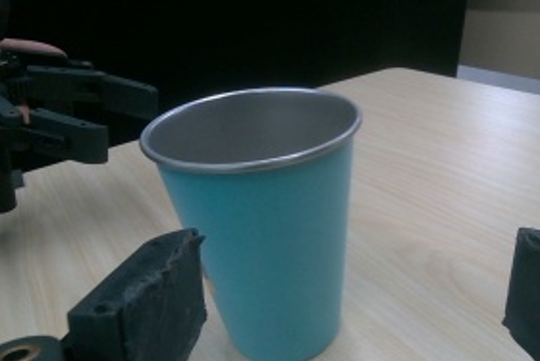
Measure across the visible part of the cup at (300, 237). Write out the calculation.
Real size ~ 11.9 cm
Opposite edges: (233, 93), (339, 319)
Size in pixels = sqrt((339 - 233)**2 + (319 - 93)**2) = 250 px
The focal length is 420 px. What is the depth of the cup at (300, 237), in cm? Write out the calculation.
Distance = focal length * real size / size in pixels = 420 * 11.9 / 250 = 20.0 cm
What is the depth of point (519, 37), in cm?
155.2
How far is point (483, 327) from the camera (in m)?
0.21
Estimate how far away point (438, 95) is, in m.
0.53
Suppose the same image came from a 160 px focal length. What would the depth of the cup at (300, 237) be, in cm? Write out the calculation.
Distance = focal length * real size / size in pixels = 160 * 11.9 / 250 = 7.6 cm
